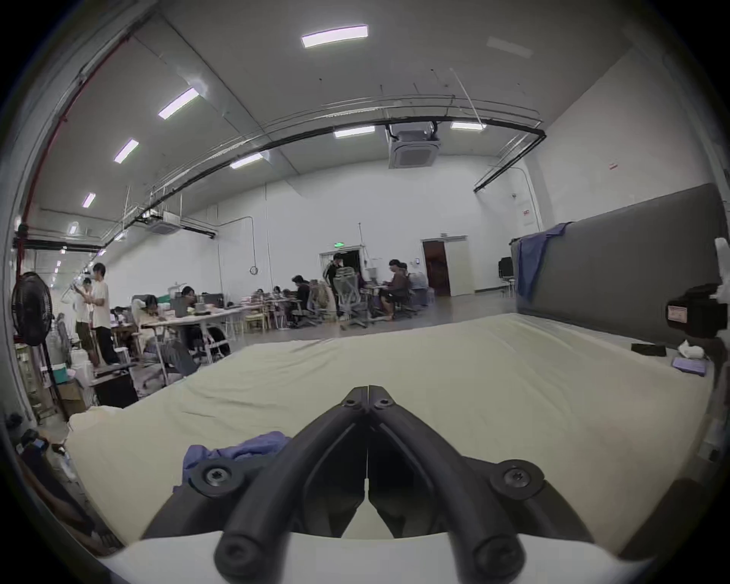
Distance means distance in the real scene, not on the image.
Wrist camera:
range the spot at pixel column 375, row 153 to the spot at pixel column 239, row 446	8.02 metres
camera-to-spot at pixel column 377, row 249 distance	7.17 metres
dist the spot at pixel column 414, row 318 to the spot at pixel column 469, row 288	3.72 metres
